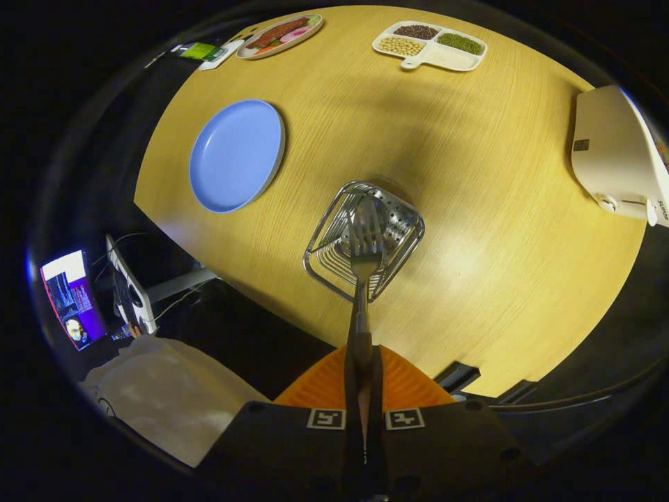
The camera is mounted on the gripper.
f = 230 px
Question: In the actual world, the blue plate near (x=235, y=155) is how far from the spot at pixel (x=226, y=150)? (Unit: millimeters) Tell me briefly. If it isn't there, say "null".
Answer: About 29 mm apart.

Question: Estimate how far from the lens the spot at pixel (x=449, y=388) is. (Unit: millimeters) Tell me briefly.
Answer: Somewhere near 281 mm.

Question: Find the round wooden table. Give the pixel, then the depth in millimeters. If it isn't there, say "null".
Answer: (x=508, y=229), 212 mm

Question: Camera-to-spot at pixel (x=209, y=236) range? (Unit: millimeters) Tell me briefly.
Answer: It's 380 mm away.

